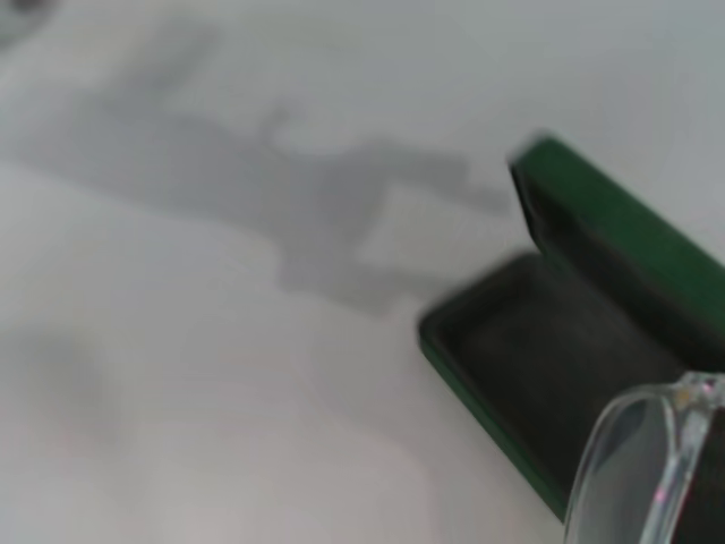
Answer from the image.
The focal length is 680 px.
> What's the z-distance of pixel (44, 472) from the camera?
10.7 inches
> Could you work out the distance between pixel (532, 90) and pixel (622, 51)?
2.2 inches
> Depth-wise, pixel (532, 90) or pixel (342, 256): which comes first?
pixel (342, 256)
